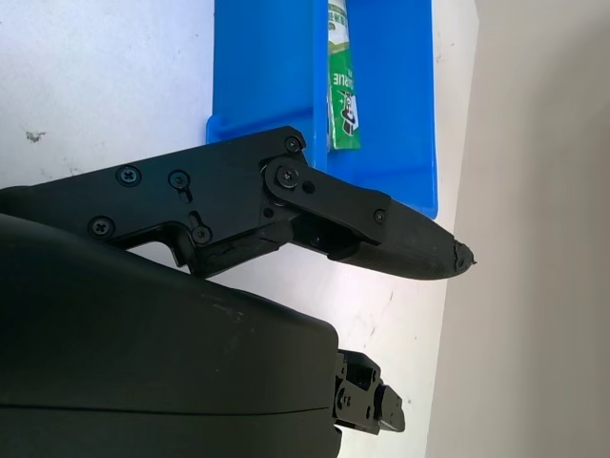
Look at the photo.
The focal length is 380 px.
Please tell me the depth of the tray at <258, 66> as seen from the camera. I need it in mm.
~183 millimeters
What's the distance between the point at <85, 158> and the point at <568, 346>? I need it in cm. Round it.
~60 centimeters
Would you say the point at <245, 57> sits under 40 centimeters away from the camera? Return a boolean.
True
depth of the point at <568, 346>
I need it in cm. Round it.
~51 centimeters
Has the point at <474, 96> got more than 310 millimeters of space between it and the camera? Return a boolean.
True
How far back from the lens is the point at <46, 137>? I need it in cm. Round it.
~14 centimeters
